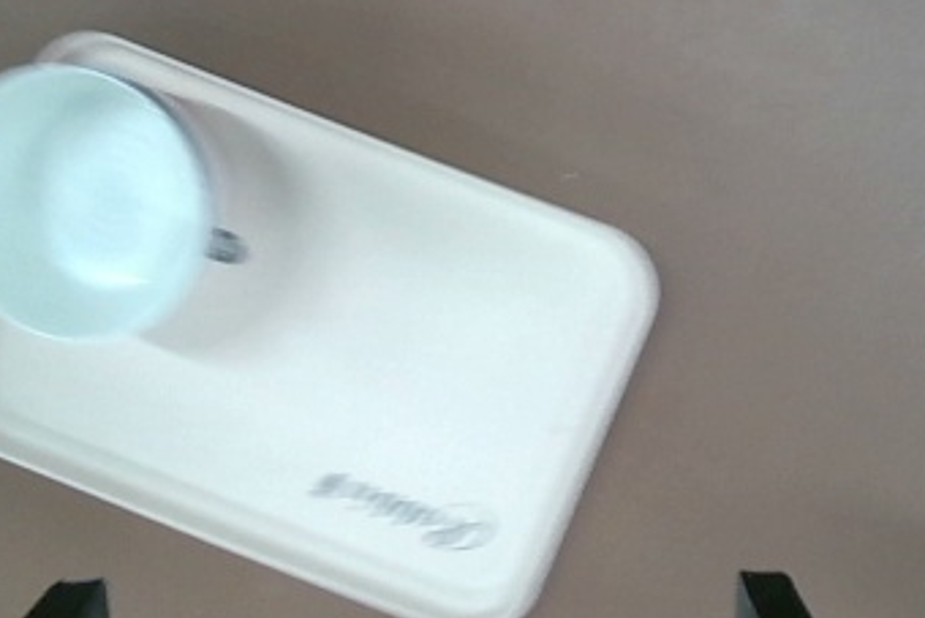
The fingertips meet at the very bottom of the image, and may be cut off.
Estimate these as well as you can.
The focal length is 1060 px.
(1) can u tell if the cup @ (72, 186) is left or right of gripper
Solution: left
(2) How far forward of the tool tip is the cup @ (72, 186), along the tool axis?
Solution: approximately 32.3 cm
